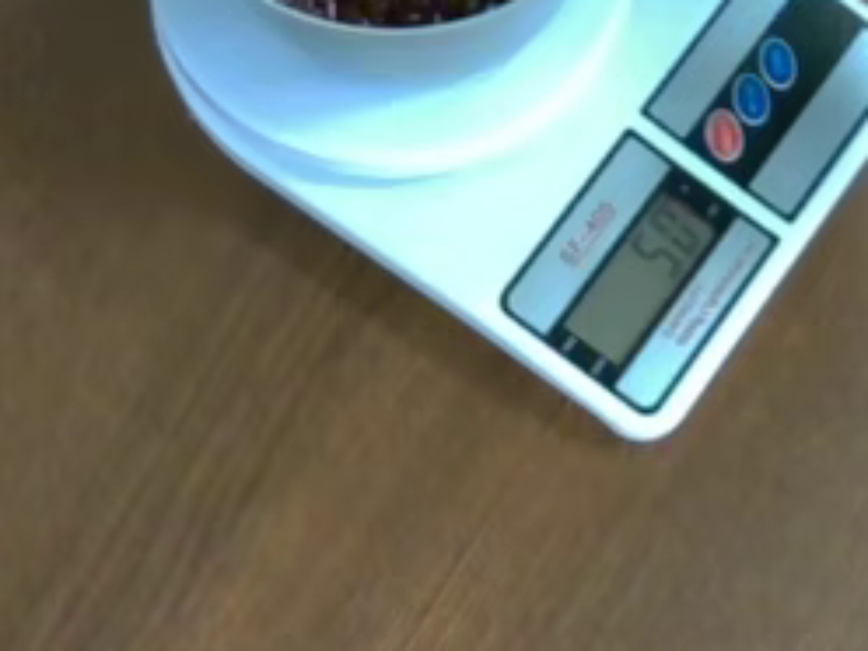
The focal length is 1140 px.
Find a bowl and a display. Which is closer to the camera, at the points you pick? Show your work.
Bowl: pixel (477, 36), depth ≈ 28.4 cm
Display: pixel (663, 250), depth ≈ 33.1 cm
Compare the depths: 28.4 < 33.1
Closer to the camera: bowl
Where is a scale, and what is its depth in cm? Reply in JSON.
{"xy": [593, 183], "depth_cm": 33.1}
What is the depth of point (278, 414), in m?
0.34
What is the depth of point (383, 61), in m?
0.29
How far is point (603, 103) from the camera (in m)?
0.33
